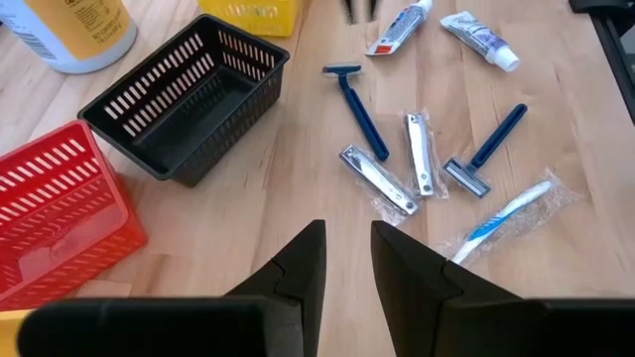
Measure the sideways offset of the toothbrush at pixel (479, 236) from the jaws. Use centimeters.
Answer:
right by 11.3 centimeters
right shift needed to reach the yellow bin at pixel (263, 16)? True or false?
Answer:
false
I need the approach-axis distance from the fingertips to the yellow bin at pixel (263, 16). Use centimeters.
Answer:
roughly 28.8 centimeters
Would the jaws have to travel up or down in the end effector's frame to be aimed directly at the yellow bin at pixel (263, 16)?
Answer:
up
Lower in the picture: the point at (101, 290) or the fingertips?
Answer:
the point at (101, 290)
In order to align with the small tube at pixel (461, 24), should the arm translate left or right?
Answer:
right
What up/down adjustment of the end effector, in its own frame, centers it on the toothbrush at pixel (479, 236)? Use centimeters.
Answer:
down by 6.9 centimeters
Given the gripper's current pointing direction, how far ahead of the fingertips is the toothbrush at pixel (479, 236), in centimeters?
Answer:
roughly 12.2 centimeters
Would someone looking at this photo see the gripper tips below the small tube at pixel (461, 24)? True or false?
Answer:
true
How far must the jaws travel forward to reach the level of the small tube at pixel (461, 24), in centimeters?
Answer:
roughly 29.4 centimeters
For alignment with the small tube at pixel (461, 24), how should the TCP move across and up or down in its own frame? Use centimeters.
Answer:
right by 14.5 centimeters, up by 9.9 centimeters
